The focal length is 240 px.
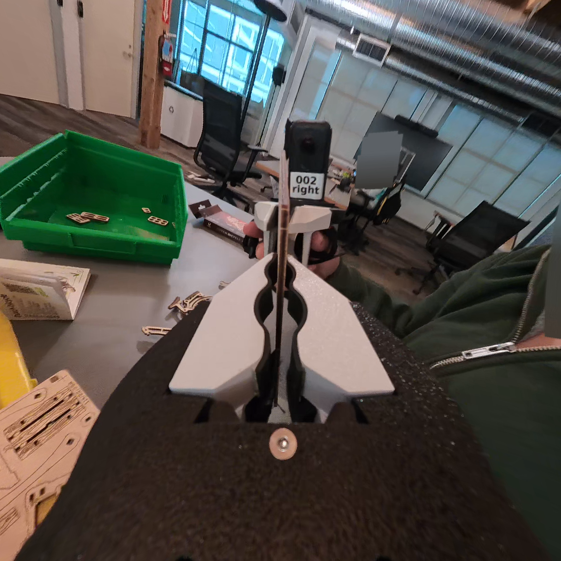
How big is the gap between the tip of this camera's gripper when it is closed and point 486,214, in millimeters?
2927

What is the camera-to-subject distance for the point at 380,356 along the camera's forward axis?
2.89 inches

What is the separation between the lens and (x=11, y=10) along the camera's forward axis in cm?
250.6

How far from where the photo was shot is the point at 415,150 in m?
4.821

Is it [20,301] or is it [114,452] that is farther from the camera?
[20,301]

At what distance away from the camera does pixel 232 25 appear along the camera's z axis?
434.4 centimetres

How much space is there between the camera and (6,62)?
8.650 ft

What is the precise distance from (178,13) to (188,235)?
615.1 centimetres

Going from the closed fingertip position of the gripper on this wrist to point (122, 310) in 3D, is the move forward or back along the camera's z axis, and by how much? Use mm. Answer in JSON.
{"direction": "forward", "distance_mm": 158}

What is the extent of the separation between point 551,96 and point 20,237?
6202 mm

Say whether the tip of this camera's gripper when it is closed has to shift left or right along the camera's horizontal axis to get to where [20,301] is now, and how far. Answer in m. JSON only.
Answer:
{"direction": "left", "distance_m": 0.256}

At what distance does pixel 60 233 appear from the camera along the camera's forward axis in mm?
312

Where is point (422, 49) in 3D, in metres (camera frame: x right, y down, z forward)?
(2.339, -3.792, 3.865)

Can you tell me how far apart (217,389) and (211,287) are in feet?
1.200

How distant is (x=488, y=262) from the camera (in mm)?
306

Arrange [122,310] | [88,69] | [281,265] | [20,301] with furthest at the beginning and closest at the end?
[88,69], [122,310], [20,301], [281,265]

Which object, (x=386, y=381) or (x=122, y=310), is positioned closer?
(x=386, y=381)

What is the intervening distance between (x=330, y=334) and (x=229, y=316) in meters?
0.037

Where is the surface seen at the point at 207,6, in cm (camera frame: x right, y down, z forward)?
(-132.0, -492.2, 422.9)

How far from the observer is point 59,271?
1.005 feet

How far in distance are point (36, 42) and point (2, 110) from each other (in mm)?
1163

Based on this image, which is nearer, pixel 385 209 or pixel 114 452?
pixel 114 452

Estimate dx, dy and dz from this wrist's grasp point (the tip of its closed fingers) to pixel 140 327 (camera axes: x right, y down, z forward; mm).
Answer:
(-179, 75, 148)

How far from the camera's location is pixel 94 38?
3245 mm

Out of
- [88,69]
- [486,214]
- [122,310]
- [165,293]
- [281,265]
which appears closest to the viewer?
[281,265]

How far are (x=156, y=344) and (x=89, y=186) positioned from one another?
0.624m

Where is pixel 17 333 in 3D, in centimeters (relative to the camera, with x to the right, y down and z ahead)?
(-27.0, 5.4, 24.2)
